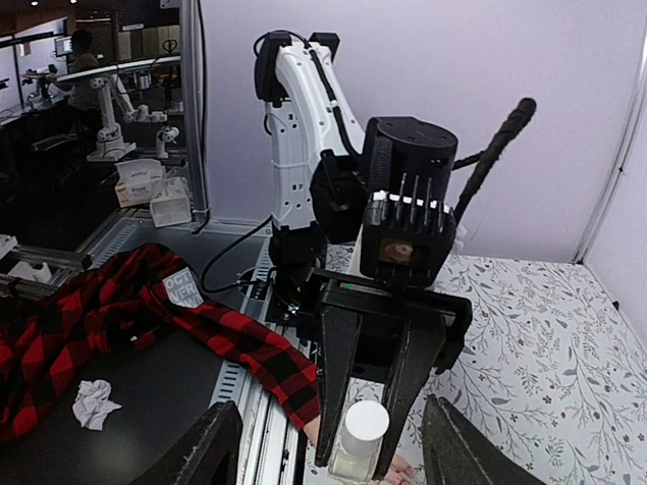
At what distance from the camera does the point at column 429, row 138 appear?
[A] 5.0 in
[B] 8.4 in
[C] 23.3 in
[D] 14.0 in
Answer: B
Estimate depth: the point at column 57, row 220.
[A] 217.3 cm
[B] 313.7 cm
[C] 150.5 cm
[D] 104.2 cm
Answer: A
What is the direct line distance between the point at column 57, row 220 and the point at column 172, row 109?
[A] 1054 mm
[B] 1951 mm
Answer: B
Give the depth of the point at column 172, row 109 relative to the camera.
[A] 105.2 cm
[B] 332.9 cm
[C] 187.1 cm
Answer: A
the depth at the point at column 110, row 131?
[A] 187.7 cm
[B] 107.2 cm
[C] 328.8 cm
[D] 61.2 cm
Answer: B
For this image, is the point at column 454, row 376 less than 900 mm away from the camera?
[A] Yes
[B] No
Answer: A
